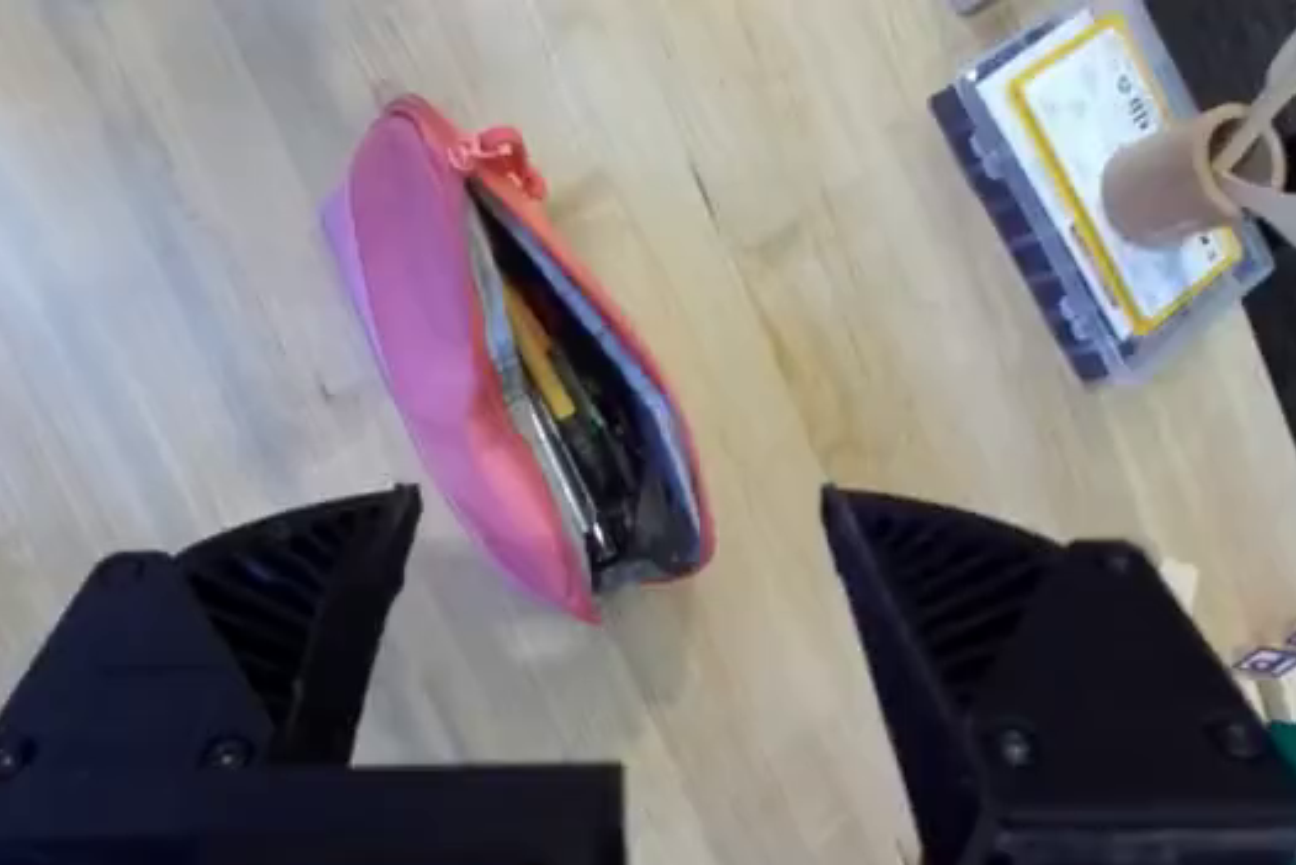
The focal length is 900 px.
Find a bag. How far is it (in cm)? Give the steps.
Pixel: (565, 358)
Edges: (370, 130), (639, 580)
Size in the image = √((639 − 370)² + (580 − 130)²) = 524 px
True size ≈ 22.2 cm
Depth = focal length × true size / size in the image = 900 × 22.2 / 524 = 38.1 cm
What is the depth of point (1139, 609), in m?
0.13
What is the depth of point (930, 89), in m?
0.50
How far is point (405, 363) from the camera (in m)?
0.37
